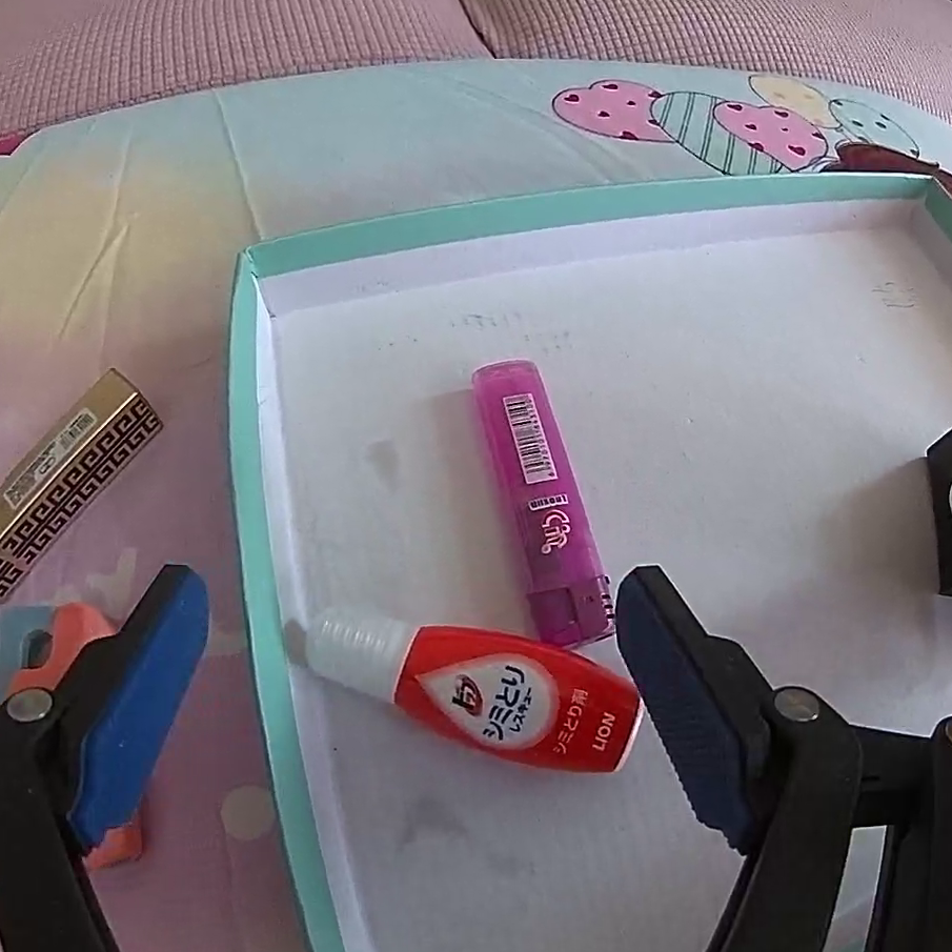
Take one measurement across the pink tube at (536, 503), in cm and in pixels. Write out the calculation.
Actual size ≈ 1.9 cm
Endpoints: (507, 512), (580, 492)
Size in pixels = √((580 − 507)² + (512 − 492)²) = 76 px
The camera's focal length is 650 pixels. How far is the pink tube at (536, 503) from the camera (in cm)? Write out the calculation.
Depth = focal length × actual size / size in pixels = 650 × 1.9 / 76 = 16.2 cm
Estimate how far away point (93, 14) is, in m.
0.391
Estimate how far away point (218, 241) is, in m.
0.232
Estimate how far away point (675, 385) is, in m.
0.188
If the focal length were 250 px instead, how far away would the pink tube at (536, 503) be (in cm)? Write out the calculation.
Depth = focal length × actual size / size in pixels = 250 × 1.9 / 76 = 6.2 cm
